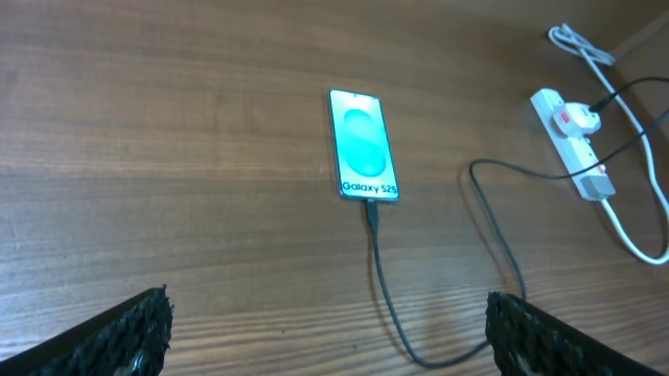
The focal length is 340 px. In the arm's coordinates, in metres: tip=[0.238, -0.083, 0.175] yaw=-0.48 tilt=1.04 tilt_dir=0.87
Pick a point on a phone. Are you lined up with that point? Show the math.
Phone: at (368, 181)
Where the gripper would land if it went straight down: (241, 360)
Gap right in the image ≈ 0.107 m
Gap up in the image ≈ 0.178 m
Image right, in the arm's axes = (cos(yaw), sin(yaw)) = (cos(-0.48), sin(-0.48)) = (0.887, -0.462)
Image up, in the arm's axes = (-sin(yaw), cos(yaw)) = (0.462, 0.887)
Move = gap right × image right + gap up × image up = 0.107 × (0.887, -0.462) + 0.178 × (0.462, 0.887) = (0.177, 0.108) m
Goal = tip + move = (0.238, -0.083) + (0.177, 0.108) = (0.415, 0.025) m
Length of the move = √(0.177² + 0.108²) = 0.207 m
Lined up (within 0.02 m)? 0.207 ≥ 0.02, so no
